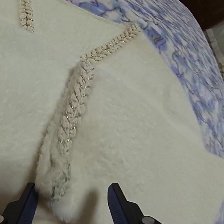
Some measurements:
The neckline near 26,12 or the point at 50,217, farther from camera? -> The neckline near 26,12
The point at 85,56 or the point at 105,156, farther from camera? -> The point at 85,56
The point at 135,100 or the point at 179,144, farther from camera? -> The point at 179,144
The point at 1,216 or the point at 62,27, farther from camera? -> The point at 62,27
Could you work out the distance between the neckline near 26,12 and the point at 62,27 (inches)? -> About 1.9in
